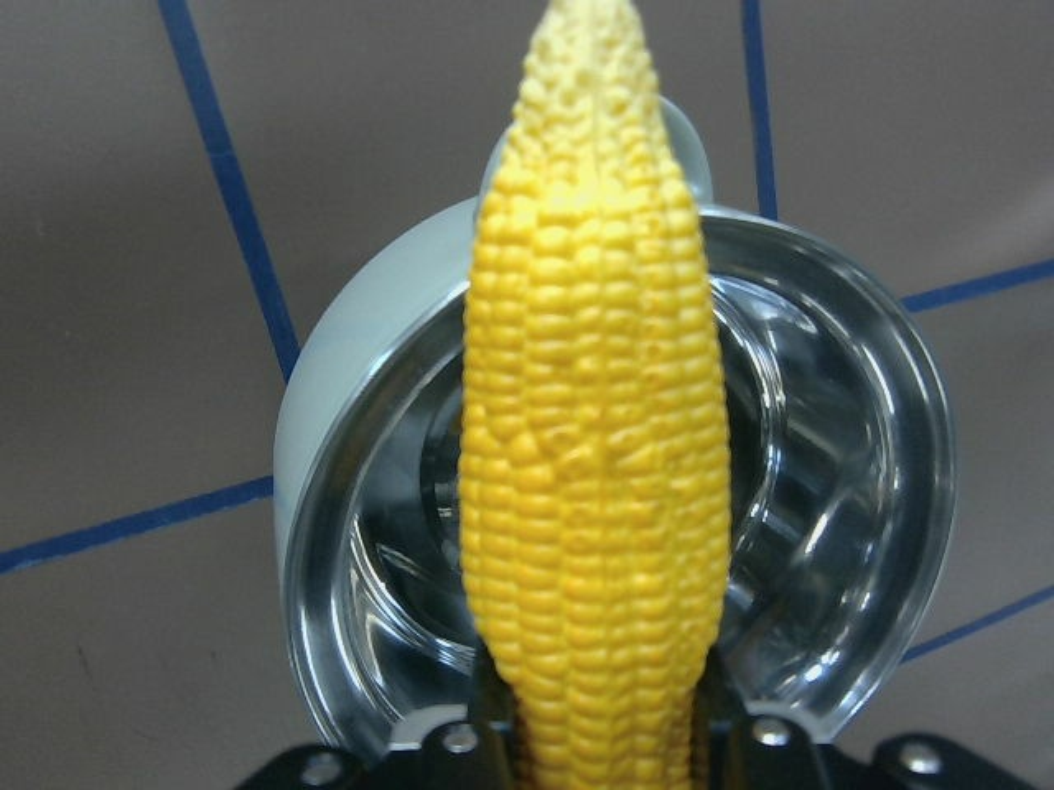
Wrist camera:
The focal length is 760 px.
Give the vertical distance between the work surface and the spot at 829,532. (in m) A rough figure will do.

Around 0.10m.

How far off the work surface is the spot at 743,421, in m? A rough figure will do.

Around 0.07m.

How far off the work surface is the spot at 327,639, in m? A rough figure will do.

Around 0.13m.

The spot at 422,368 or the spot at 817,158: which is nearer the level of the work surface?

The spot at 817,158.

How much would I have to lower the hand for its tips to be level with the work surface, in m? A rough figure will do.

Around 0.21m.

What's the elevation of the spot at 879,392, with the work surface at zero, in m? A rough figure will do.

Around 0.12m.

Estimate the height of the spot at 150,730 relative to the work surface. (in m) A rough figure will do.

Around 0.00m.

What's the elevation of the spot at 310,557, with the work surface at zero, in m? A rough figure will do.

Around 0.13m.

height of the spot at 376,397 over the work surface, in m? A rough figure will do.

Around 0.13m.

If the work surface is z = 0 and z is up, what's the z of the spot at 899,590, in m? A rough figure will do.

Around 0.13m.

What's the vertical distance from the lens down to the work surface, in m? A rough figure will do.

Around 0.34m.

